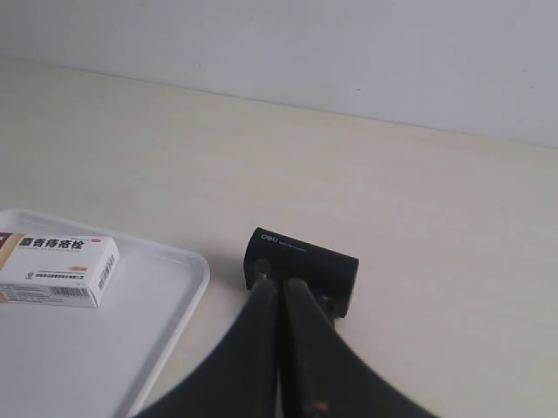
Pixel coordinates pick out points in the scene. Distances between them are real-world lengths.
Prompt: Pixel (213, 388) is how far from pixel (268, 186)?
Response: 0.437 m

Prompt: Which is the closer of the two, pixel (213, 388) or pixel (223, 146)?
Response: pixel (213, 388)

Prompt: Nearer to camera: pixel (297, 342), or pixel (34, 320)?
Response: pixel (297, 342)

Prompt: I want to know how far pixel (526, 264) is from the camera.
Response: 0.417 m

